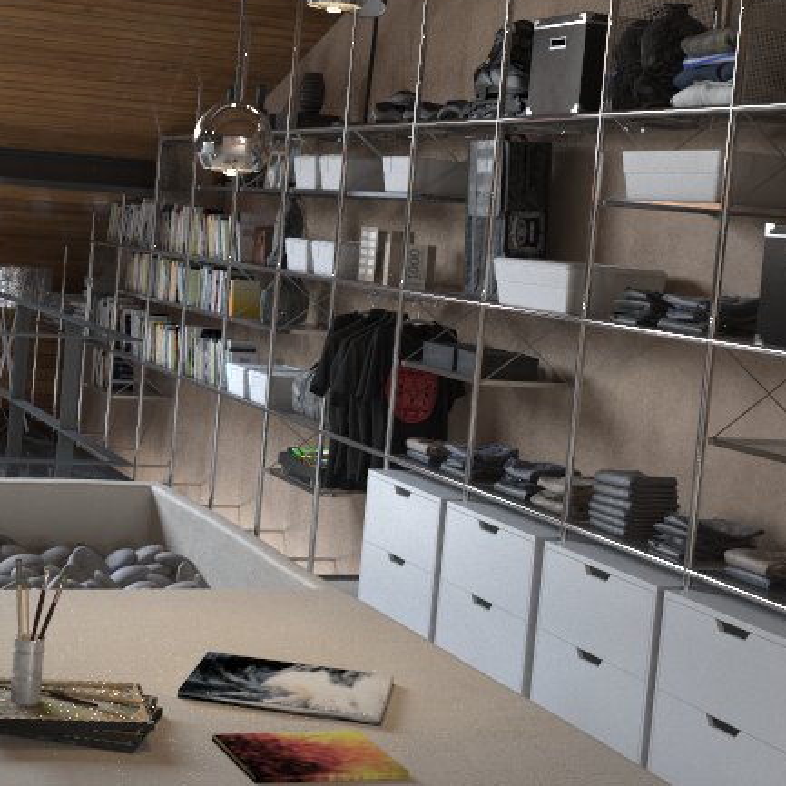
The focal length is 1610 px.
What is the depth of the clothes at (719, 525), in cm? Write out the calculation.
Edges: (663, 518), (762, 534)
True size ≈ 26.2 cm
Size in the image = √((762 - 663)² + (534 - 518)²) = 100 px
Distance = focal length × true size / size in the image = 1610 × 26.2 / 100 = 421.8 cm
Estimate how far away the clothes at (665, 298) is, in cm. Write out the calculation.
Edges: (624, 292), (708, 303)
True size ≈ 23.3 cm
Size in the image = √((708 - 624)² + (303 - 292)²) = 85 px
Distance = focal length × true size / size in the image = 1610 × 23.3 / 85 = 441.3 cm
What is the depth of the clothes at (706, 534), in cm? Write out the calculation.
Edges: (654, 525), (755, 541)
True size ≈ 27.1 cm
Size in the image = √((755 - 654)² + (541 - 525)²) = 102 px
Distance = focal length × true size / size in the image = 1610 × 27.1 / 102 = 427.8 cm
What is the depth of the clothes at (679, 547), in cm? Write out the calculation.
Edges: (649, 549), (724, 550)
True size ≈ 19.8 cm
Size in the image = √((724 - 649)² + (550 - 549)²) = 75 px
Distance = focal length × true size / size in the image = 1610 × 19.8 / 75 = 425.0 cm
